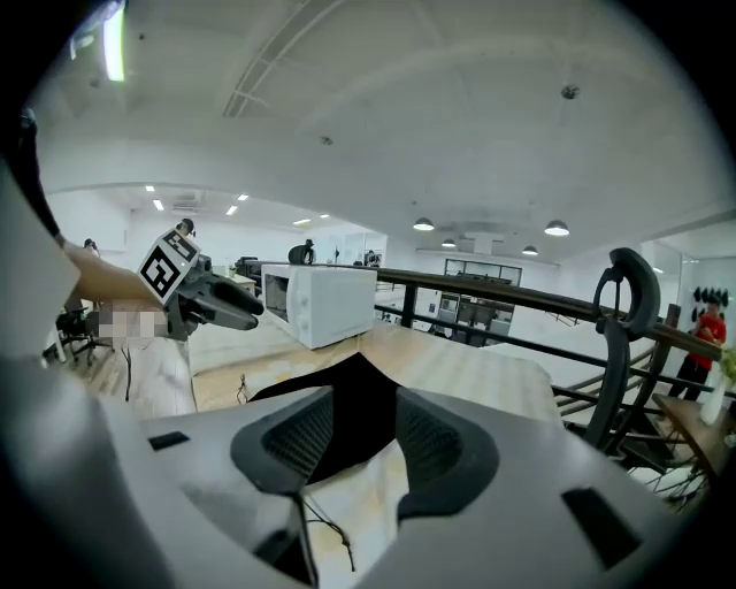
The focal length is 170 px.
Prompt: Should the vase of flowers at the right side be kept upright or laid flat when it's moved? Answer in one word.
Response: Upright

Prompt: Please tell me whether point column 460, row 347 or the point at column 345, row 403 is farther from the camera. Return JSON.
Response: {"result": "point column 460, row 347"}

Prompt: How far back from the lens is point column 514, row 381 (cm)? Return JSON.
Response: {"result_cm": 39.8}

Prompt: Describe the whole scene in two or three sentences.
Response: A gripper with dark, textured fingers is held over a light-coloured table in a large white room with a high ceiling and hanging lamps. A white microwave sits on the table next to a dark railing, and another gripper with a black-and-white square marker is on the left. A person in a red top stands in the background on the right.

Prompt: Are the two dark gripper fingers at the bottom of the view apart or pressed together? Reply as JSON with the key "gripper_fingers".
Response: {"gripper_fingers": "apart"}

